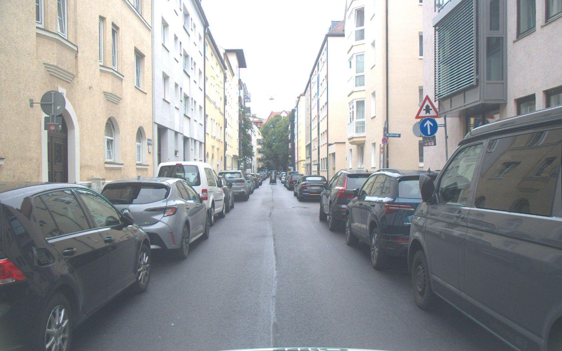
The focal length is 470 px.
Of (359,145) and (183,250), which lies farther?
(359,145)

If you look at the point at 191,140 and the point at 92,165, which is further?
the point at 191,140

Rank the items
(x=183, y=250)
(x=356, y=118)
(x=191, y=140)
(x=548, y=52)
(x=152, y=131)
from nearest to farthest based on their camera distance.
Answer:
1. (x=183, y=250)
2. (x=548, y=52)
3. (x=152, y=131)
4. (x=356, y=118)
5. (x=191, y=140)

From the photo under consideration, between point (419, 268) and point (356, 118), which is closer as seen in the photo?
point (419, 268)

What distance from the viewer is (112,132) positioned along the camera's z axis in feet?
59.4

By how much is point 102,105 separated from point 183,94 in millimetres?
14744

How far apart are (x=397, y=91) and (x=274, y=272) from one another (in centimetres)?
1973

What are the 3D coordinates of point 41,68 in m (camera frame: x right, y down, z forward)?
(-6.16, -2.51, 11.94)

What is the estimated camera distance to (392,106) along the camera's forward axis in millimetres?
25135

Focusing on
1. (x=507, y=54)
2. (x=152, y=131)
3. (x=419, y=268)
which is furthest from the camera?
(x=152, y=131)

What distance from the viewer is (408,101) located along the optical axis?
25.3 m

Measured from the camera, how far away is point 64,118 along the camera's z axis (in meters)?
13.5

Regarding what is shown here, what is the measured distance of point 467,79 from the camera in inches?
493

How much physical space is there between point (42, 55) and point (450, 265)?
1123 centimetres

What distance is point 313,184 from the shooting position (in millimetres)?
25632

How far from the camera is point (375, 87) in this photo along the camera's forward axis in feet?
87.8

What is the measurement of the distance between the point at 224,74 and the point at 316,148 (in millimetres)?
14704

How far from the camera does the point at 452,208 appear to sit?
482cm

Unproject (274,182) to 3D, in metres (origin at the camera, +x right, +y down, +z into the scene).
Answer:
(-1.69, 1.49, 72.46)

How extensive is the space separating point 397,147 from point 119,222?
2142 cm

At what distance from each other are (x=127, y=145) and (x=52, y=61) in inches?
282

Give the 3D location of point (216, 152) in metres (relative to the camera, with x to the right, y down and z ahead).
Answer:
(-7.22, -2.04, 49.24)

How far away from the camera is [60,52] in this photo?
41.4 feet
